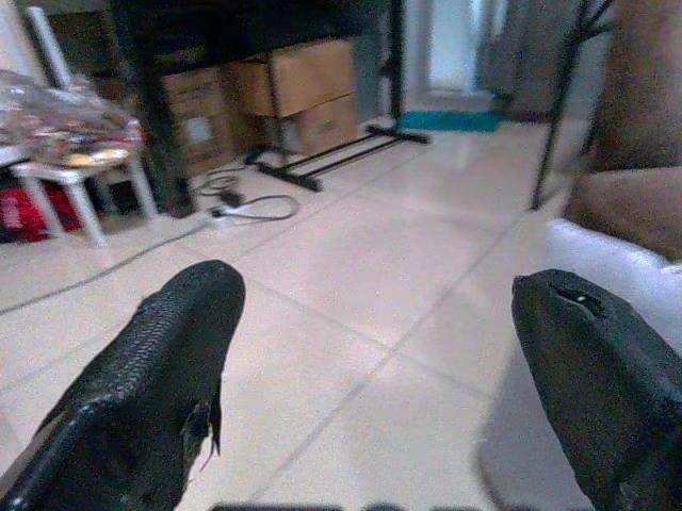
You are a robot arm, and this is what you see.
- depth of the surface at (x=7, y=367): 90 cm.
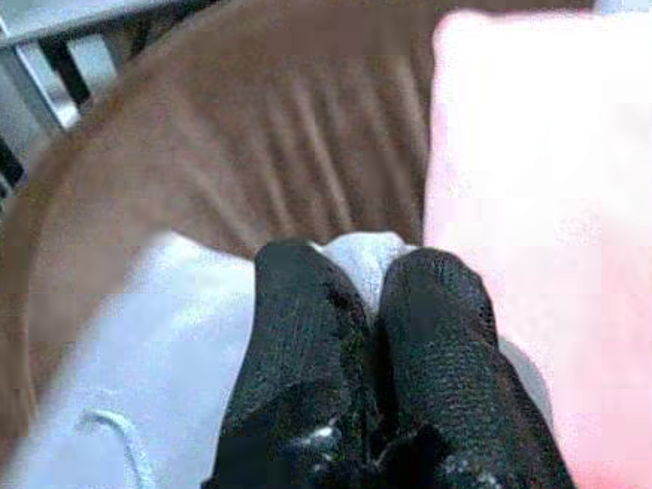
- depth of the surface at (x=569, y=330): 31 cm.
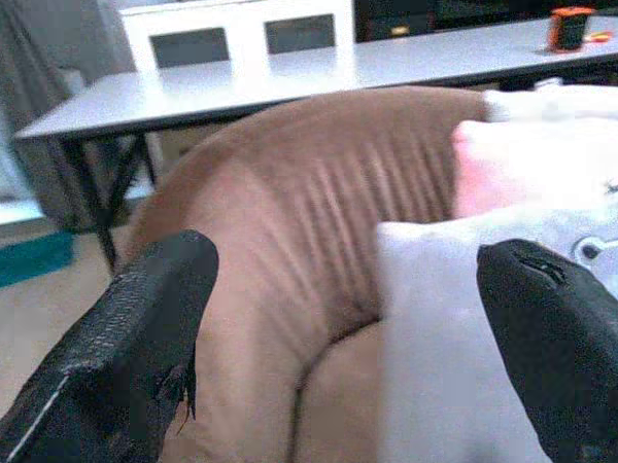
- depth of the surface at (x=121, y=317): 6 cm.
